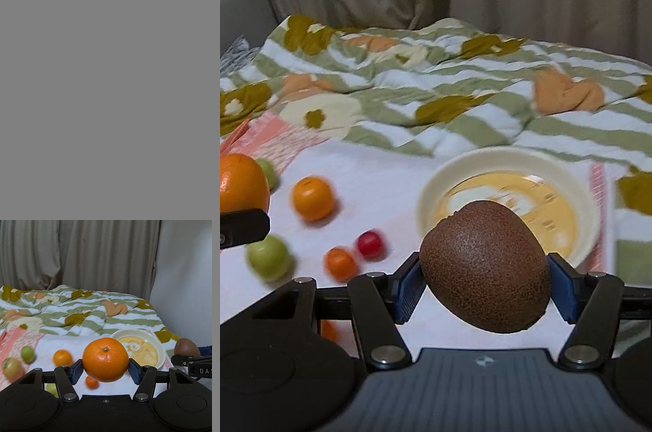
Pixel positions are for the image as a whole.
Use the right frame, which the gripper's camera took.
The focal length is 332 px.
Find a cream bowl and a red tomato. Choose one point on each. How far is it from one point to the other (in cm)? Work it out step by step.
Cream bowl: at (461, 179), depth ≈ 40.9 cm
Red tomato: at (371, 243), depth ≈ 32.9 cm
Offset across the image ≈ 11.4 cm
Depth offset = 40.9 - 32.9 = 8.0 cm
Distance = √(offset across the image² + depth offset²) = √(11.4² + 8.0²) = 13.9 cm
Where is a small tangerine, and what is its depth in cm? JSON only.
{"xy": [341, 263], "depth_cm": 30.4}
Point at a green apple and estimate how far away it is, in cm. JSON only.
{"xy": [269, 257], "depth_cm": 28.9}
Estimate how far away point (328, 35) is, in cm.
105.6
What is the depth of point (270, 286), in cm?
30.6
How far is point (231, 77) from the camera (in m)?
0.960
